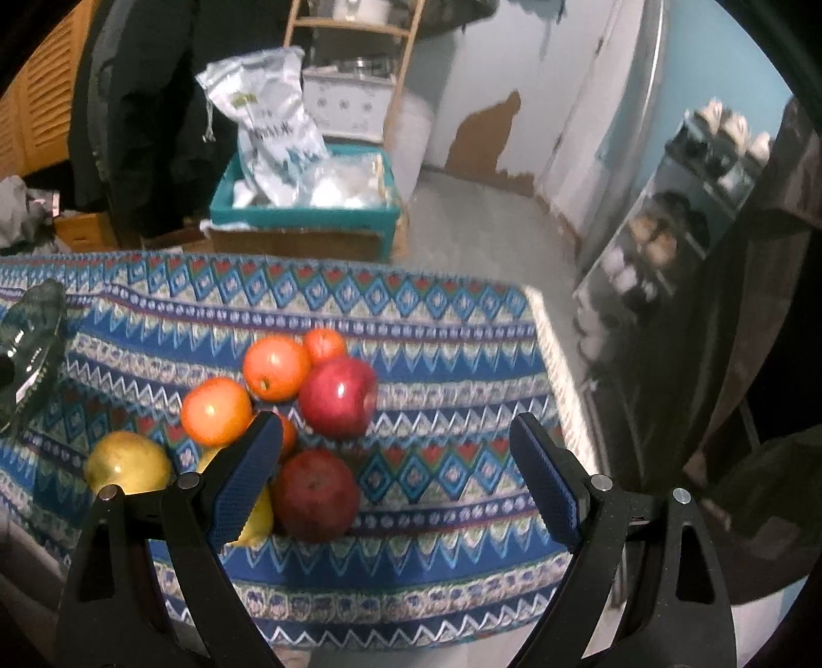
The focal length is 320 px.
Q: How wide do my fingers need to spread to hold the red apple near <338, 395>? (Unit: metres) Digits only.
A: 0.063
